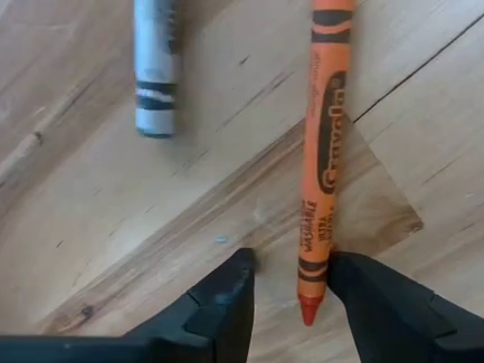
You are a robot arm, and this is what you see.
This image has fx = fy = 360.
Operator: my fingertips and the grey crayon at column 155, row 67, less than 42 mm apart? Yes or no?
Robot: no
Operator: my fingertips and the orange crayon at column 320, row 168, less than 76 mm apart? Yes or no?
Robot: yes
